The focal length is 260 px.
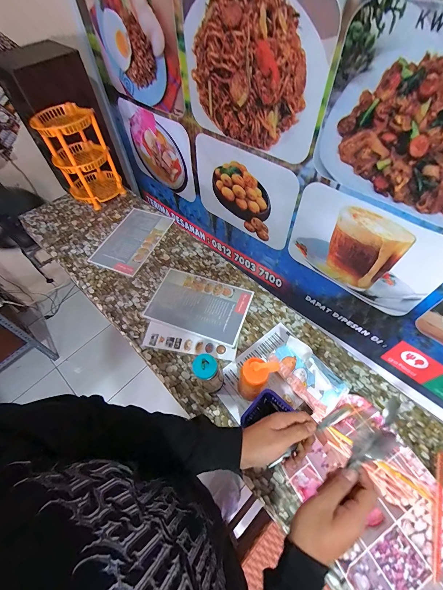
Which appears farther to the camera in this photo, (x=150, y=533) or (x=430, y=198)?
(x=430, y=198)

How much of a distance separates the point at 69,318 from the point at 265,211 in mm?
1482

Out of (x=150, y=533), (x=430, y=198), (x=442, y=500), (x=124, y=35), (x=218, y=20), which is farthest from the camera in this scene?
(x=124, y=35)

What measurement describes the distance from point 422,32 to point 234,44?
0.543 meters

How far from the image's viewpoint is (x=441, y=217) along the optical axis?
0.755m

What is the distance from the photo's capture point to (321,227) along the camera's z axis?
42.64 inches

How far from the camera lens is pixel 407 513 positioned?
0.583 m

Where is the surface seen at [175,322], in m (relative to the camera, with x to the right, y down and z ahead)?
(-0.151, 0.090, 0.869)

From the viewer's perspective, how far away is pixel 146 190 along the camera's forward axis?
191.5 centimetres

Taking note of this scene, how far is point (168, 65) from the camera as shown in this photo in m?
1.070

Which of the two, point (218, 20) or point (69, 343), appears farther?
point (69, 343)

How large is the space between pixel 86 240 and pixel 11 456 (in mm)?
985

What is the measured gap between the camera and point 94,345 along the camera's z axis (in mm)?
1683

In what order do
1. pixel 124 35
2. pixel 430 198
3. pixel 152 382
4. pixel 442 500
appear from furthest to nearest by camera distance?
pixel 152 382 > pixel 124 35 > pixel 430 198 > pixel 442 500

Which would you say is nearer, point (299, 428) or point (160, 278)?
point (299, 428)

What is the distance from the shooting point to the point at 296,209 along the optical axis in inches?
42.92

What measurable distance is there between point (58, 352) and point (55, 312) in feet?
0.989

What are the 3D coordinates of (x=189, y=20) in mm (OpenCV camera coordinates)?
(-108, -936, 898)

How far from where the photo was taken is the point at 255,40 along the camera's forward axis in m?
0.801

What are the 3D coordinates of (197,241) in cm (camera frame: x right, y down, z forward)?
(-9.6, -21.4, 105.3)

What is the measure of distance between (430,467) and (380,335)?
70.4cm

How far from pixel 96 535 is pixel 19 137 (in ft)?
5.451

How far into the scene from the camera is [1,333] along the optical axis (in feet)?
4.886
